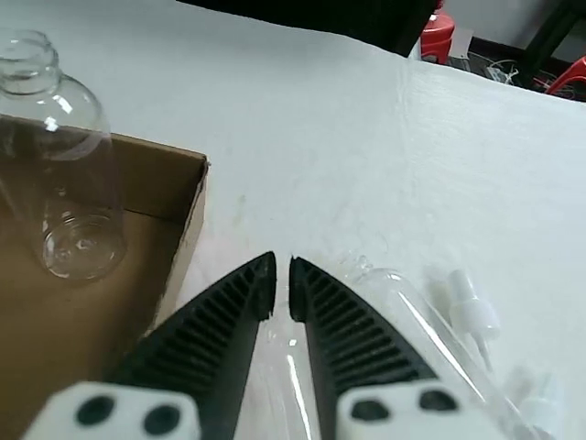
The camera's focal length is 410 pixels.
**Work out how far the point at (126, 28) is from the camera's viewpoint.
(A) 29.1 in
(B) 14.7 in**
B

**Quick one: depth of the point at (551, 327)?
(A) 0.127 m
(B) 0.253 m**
B

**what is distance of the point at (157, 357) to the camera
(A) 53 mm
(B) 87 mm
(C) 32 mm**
B

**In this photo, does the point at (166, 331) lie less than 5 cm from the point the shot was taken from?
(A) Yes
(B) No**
B

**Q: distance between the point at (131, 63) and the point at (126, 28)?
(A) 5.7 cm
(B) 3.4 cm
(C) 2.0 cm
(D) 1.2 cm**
A

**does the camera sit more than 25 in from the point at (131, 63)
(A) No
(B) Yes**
A

